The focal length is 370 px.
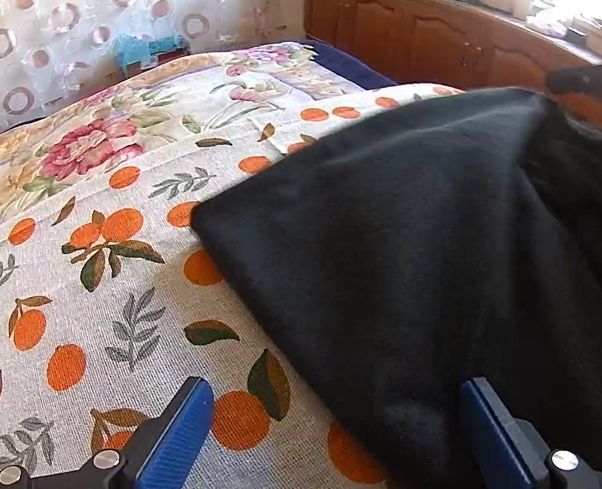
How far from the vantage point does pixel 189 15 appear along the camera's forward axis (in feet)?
4.97

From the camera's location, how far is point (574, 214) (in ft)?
0.47

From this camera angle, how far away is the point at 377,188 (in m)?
0.15

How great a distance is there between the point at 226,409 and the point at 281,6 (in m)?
2.07

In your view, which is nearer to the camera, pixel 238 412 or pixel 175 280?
pixel 238 412

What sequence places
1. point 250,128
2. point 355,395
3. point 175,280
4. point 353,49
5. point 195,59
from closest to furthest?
point 355,395
point 175,280
point 250,128
point 195,59
point 353,49

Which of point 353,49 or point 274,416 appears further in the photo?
point 353,49

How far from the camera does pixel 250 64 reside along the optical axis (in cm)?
107.4

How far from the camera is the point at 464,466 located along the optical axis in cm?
8.7

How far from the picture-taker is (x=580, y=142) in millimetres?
162

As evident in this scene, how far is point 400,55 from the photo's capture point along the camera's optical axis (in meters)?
1.42

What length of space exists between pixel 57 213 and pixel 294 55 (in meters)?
1.13

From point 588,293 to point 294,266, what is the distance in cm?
12.1

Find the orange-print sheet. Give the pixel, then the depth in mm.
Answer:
[60,367], 121 mm

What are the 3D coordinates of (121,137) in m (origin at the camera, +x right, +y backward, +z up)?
(-0.420, -0.780, 0.258)

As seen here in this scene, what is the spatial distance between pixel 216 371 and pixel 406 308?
0.225ft

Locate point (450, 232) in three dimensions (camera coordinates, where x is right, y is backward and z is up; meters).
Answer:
(0.056, -0.133, 0.005)

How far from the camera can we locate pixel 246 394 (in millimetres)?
118
